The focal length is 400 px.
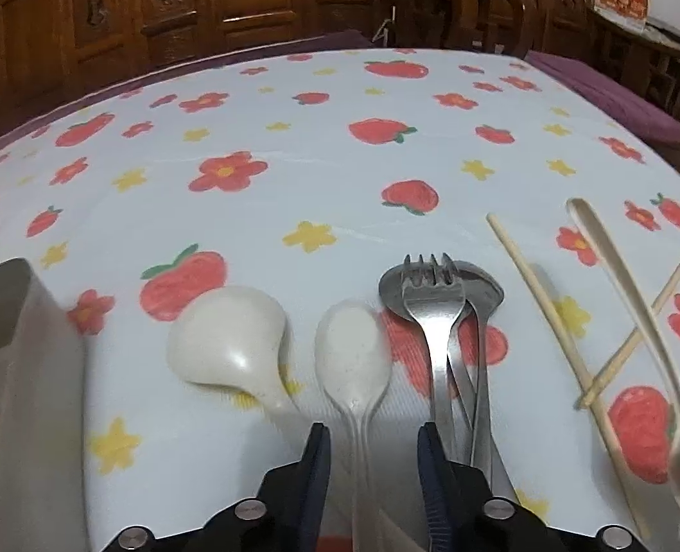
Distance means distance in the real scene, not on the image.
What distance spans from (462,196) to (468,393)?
140mm

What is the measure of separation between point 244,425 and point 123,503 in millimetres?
61

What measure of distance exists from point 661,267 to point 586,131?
0.21 m

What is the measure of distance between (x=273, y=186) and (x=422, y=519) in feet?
0.69

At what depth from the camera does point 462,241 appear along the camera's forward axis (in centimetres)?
21.1

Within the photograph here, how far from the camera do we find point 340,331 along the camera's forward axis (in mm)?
155

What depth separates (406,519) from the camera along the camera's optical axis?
4.53 inches

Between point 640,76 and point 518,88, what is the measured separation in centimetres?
95.8

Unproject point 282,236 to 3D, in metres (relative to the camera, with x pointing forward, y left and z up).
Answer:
(0.216, 0.032, 0.022)

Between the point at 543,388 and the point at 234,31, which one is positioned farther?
the point at 234,31

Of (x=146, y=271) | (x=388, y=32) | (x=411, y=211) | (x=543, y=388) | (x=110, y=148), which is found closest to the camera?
(x=543, y=388)

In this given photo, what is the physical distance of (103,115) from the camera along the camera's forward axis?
402 millimetres

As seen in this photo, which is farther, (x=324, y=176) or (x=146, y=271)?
(x=324, y=176)

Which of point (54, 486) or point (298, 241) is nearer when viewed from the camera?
point (54, 486)

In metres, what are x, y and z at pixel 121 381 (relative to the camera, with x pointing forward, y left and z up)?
(0.156, 0.101, -0.044)

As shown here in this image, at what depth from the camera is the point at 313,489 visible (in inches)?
3.42

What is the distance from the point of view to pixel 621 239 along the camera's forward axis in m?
0.22

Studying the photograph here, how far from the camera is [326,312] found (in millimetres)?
172

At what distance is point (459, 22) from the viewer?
554 millimetres

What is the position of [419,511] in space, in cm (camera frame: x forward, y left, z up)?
(11.7, -2.7, -8.1)

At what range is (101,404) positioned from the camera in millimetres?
148

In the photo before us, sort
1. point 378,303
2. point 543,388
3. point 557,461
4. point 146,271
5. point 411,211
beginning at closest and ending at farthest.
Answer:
point 557,461, point 543,388, point 378,303, point 146,271, point 411,211

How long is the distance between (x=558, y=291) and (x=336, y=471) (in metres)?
0.14
